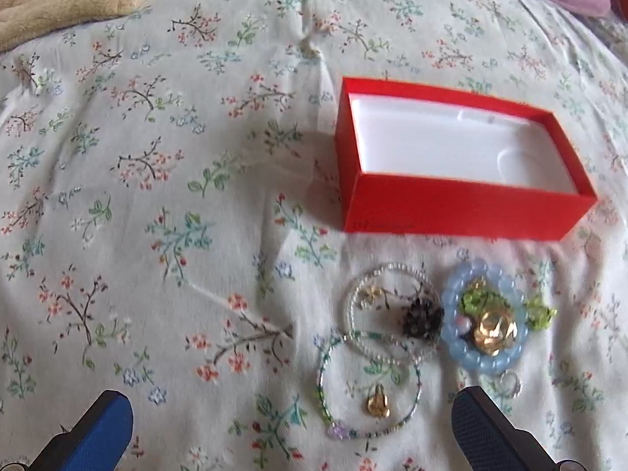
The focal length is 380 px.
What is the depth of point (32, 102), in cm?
33.0
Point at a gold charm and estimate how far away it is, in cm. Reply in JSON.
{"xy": [496, 328], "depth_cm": 21.0}
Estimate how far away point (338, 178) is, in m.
0.260
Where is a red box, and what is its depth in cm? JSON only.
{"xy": [544, 192], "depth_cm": 19.3}
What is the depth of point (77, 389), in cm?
18.6
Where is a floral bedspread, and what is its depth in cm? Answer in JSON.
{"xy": [125, 215], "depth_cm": 23.9}
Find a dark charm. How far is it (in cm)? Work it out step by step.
Position in the image: (425, 315)
Opposite edges: (419, 338), (427, 297)
Size in pixels = √((427 − 419)² + (338 − 297)²) = 42 px
Real size ≈ 2.5 cm
Distance = focal length × real size / size in pixels = 380 × 2.5 / 42 = 22.6 cm
